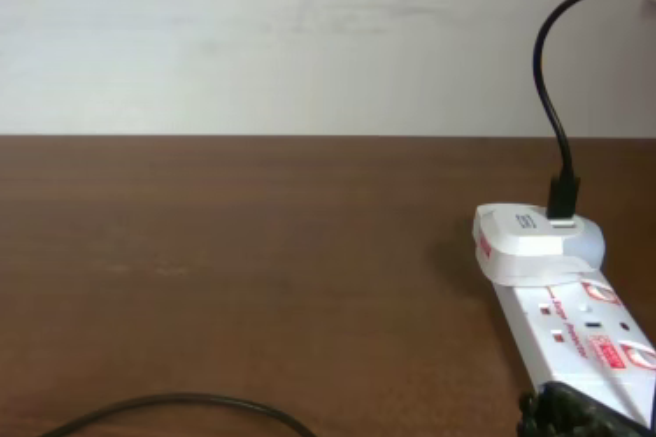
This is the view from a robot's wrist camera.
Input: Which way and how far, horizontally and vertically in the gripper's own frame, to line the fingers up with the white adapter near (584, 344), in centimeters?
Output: right 17.4, down 12.9
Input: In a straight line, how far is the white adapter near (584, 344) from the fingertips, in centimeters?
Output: 27.8
